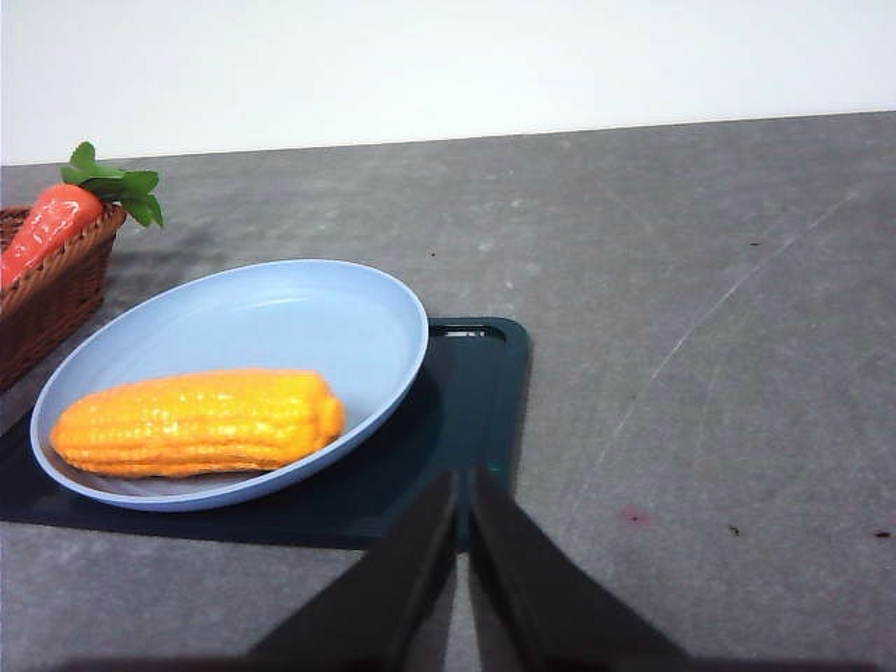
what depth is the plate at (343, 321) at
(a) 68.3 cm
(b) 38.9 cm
b
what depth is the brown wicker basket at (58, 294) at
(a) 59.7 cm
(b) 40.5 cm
b
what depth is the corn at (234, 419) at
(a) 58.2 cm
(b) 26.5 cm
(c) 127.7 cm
b
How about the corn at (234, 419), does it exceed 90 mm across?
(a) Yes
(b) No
b
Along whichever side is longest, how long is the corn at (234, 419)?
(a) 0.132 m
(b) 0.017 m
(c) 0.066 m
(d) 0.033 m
a
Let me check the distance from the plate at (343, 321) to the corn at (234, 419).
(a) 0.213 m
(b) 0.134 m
b
